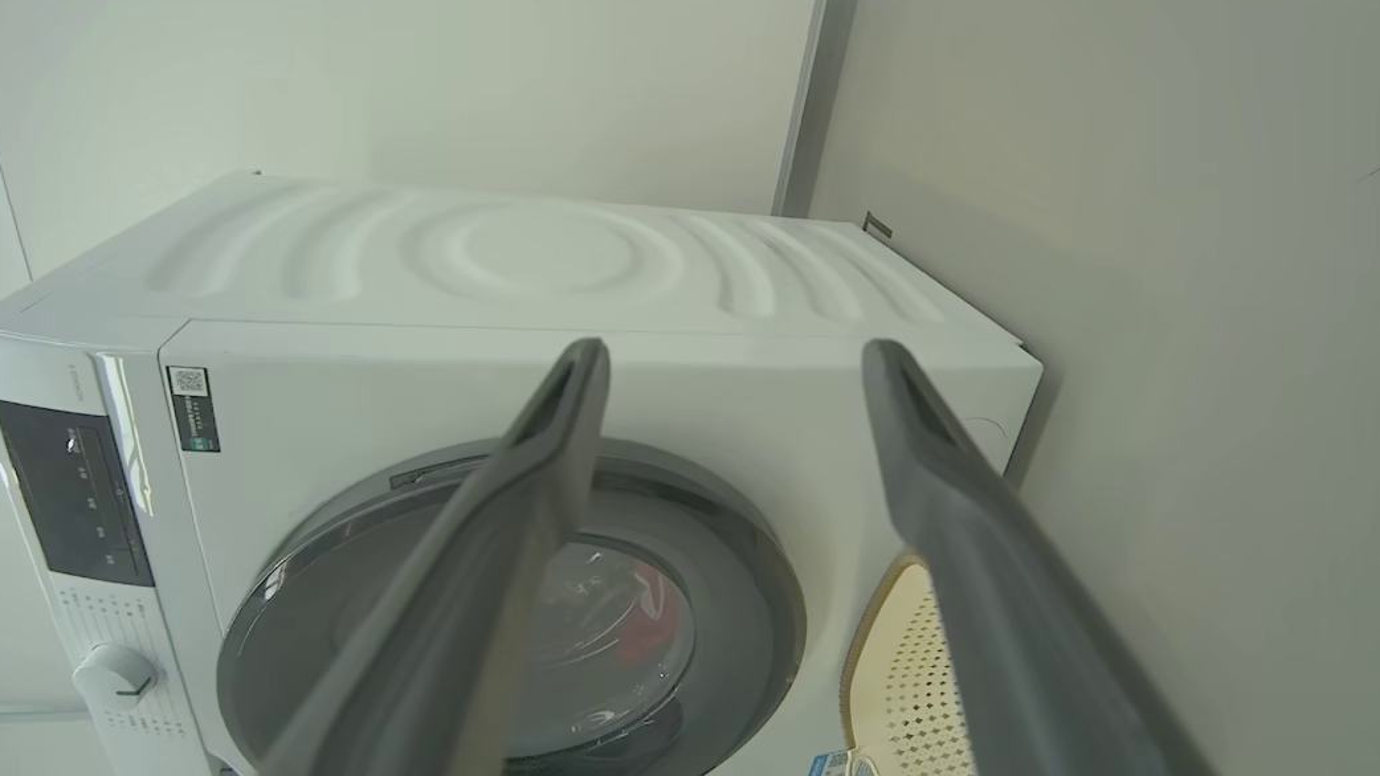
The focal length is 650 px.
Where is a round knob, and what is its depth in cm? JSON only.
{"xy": [113, 673], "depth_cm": 46.7}
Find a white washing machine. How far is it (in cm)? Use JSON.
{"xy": [254, 378], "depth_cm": 40.4}
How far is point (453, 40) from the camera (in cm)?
83.1
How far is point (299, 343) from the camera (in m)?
0.414
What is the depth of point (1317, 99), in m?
0.347
